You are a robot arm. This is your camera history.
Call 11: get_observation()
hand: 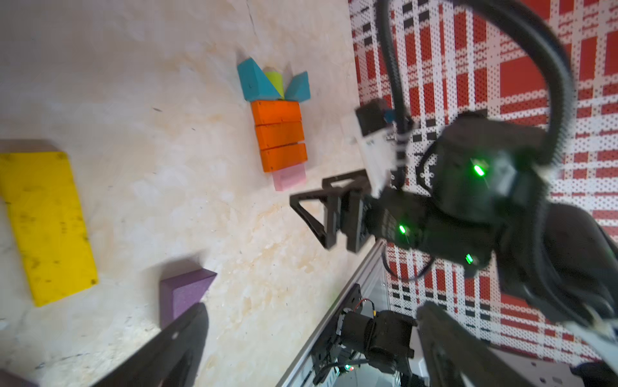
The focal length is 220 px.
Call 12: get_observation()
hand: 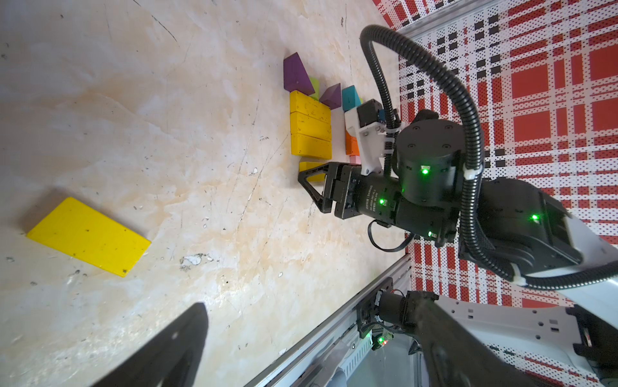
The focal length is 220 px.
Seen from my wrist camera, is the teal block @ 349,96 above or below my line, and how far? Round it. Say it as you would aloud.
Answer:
Up five centimetres.
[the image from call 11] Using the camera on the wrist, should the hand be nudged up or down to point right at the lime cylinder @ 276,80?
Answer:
Up.
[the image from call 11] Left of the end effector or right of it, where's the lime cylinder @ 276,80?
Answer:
Left.
